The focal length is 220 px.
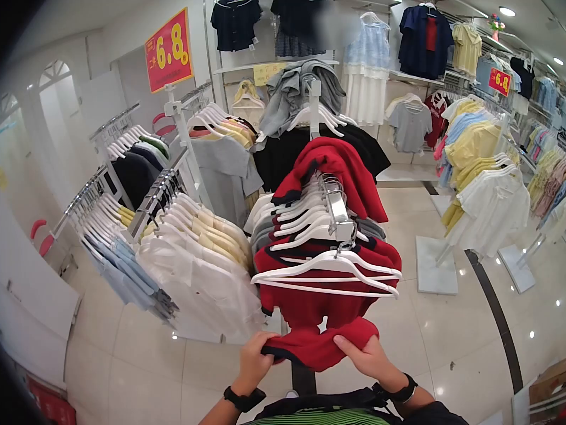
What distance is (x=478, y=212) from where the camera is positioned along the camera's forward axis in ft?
2.728

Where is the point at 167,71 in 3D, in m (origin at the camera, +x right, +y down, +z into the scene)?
(-0.361, -0.410, 0.488)

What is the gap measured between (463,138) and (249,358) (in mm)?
1475

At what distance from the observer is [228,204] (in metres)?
0.980

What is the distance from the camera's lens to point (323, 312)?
82.4 centimetres

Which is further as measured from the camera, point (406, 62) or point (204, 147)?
point (406, 62)

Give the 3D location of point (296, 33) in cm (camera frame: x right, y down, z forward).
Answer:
(6.3, -151.2, 139.8)

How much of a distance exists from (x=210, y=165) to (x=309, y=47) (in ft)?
4.813

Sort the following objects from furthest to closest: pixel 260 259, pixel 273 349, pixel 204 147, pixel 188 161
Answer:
1. pixel 204 147
2. pixel 188 161
3. pixel 260 259
4. pixel 273 349

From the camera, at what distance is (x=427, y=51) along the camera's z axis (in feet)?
4.172

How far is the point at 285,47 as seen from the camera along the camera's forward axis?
146.7 centimetres

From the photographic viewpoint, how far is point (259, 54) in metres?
1.840

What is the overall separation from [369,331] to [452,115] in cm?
222.8

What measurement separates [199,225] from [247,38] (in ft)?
5.738

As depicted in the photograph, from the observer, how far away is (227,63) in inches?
74.55

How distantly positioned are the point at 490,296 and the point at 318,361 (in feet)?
6.616

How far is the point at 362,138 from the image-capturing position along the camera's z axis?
27.43 inches

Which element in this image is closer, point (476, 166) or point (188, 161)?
point (188, 161)

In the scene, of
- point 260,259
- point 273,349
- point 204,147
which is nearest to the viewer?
point 273,349

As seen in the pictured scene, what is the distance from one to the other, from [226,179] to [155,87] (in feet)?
1.582

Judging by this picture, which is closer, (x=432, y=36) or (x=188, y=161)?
(x=188, y=161)

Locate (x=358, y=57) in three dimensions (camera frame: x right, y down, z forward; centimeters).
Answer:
(61.8, -136.3, 148.1)

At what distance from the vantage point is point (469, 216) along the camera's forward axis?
2.955 ft
